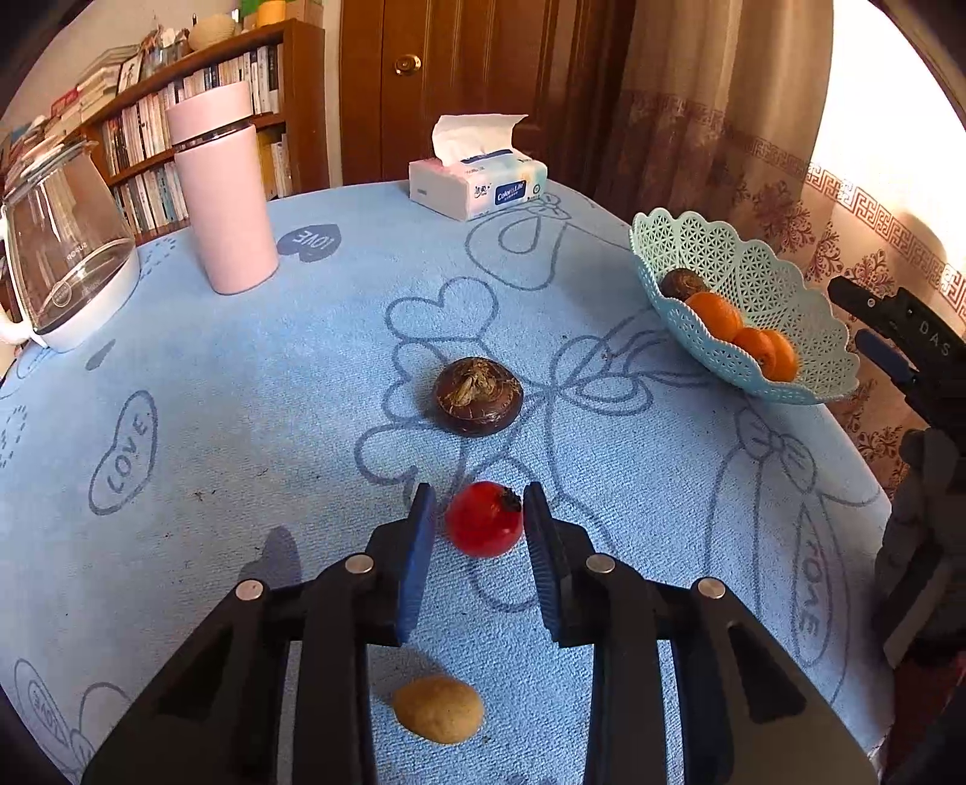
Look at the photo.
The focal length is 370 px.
The vertical direction in the picture that takes the red cherry tomato seen at (484,516) to the dark brown round fruit seen at (477,396) is up.
Distance to the camera of the tan oval fruit seen at (441,709), compared with the tissue pack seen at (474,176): closer.
Shifting the tissue pack seen at (474,176) onto where the red cherry tomato seen at (484,516) is means going, along the camera's axes, 6 millimetres to the right, 246 millimetres down and 184 millimetres back.
toward the dark brown round fruit seen at (477,396), the camera-relative depth direction for the tissue pack: closer
Along the image's vertical axis, the dark brown round fruit seen at (477,396) is displaced from the tan oval fruit seen at (441,709) in this direction: up.
